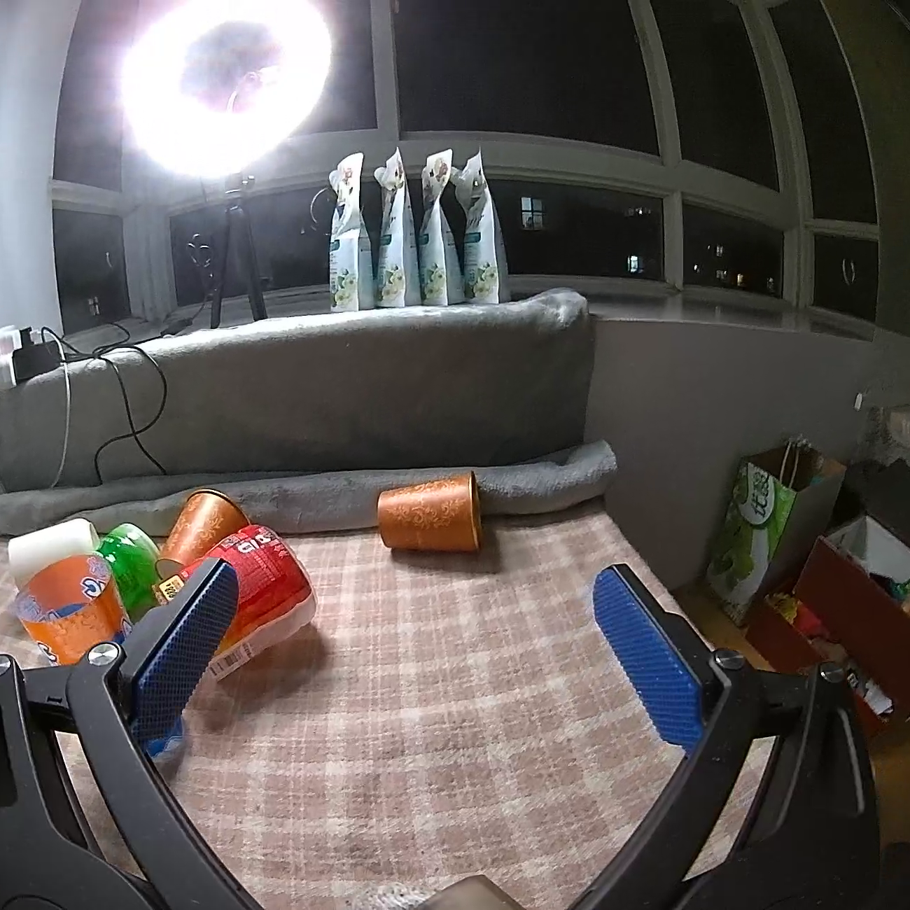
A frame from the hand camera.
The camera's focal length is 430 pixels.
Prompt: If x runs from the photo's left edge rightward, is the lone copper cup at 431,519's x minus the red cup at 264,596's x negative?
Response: no

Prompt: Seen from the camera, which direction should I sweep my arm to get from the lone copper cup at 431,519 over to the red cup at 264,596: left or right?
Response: left

